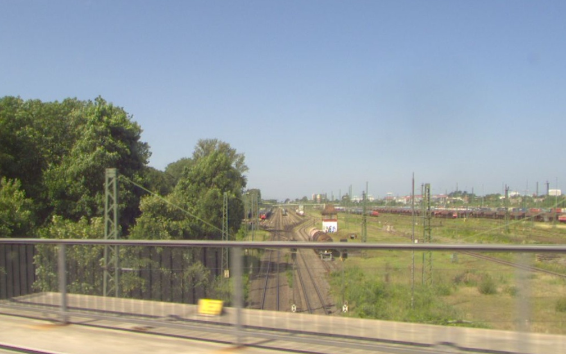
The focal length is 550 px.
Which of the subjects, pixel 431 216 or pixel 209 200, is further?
pixel 209 200

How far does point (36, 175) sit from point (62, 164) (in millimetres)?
3669

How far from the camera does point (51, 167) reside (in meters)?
57.5

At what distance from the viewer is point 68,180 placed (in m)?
56.2

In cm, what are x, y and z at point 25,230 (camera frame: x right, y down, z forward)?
(-2032, 397, 4080)

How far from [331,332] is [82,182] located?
99.2ft

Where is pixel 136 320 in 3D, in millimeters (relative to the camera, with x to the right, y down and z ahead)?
(-1807, 1696, 6520)

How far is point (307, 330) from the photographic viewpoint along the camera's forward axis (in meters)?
44.5

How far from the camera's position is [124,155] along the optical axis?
60.5 m

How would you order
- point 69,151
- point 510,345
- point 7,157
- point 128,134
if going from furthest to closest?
point 69,151 > point 128,134 > point 7,157 > point 510,345

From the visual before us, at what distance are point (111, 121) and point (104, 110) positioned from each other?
1.69 metres

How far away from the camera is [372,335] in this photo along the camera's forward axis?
4152cm

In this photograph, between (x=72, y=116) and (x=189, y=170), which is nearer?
(x=72, y=116)

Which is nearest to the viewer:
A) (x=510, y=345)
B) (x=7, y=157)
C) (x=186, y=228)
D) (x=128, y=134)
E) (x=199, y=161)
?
(x=510, y=345)

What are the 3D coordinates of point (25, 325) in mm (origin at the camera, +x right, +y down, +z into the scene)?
(-3113, 1712, 6177)

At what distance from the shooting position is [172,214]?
146ft

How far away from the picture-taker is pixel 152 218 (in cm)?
4287

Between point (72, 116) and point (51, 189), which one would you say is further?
point (72, 116)

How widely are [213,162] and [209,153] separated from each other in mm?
2025

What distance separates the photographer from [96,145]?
58242 mm

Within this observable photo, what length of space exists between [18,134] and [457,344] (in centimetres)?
4979

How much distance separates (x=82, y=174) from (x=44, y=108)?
332 inches

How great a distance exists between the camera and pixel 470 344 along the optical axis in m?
34.8
